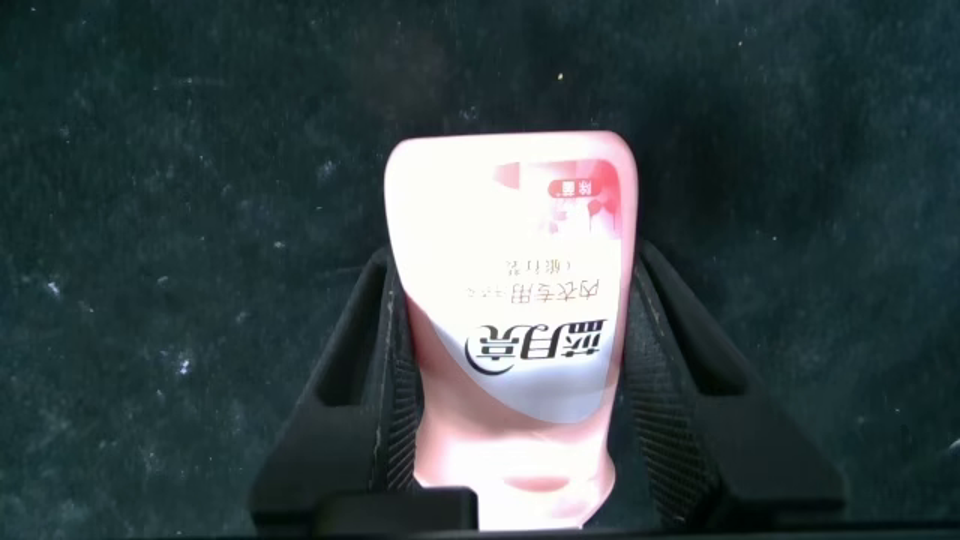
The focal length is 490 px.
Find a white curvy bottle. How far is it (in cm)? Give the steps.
Location: (512, 204)
Edges: (411, 330), (623, 330)
Apparent size = 623 - 411 = 212 px
Physical size ≈ 4.3 cm
Distance from the camera = focal length * physical size / apparent size = 490 * 4.3 / 212 = 9.9 cm
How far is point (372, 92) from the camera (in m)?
0.106
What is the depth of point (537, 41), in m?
0.105
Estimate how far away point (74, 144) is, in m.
0.106
